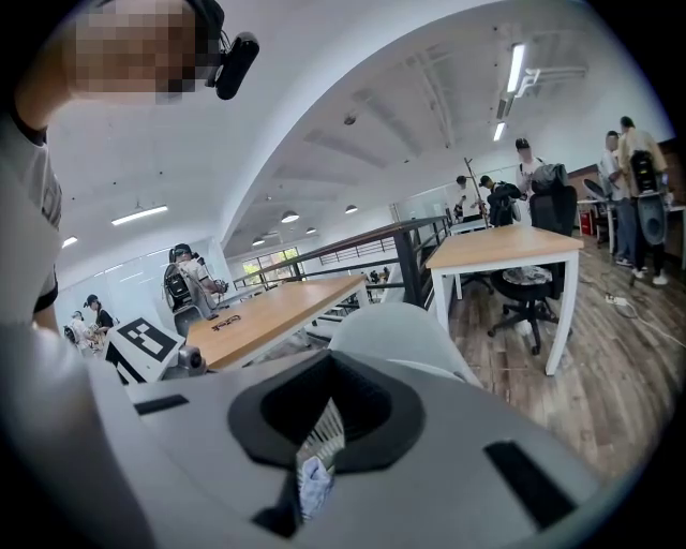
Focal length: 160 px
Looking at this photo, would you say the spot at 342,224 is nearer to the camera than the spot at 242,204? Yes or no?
No
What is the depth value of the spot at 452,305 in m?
1.59 m
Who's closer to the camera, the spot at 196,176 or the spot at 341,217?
The spot at 196,176
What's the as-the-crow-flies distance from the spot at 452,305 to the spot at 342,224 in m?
6.55 m
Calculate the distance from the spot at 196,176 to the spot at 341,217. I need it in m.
5.81 m
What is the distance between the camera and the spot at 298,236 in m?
7.27 m
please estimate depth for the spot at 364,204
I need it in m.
6.74 m
